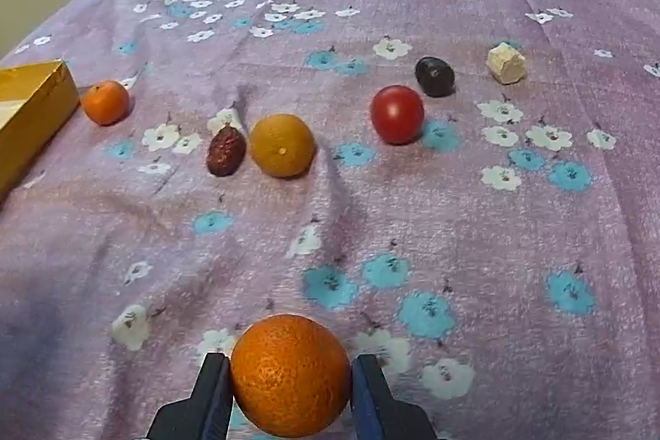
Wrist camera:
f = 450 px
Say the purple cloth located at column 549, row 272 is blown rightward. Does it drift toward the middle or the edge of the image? the edge
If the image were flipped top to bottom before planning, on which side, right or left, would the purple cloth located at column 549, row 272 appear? right
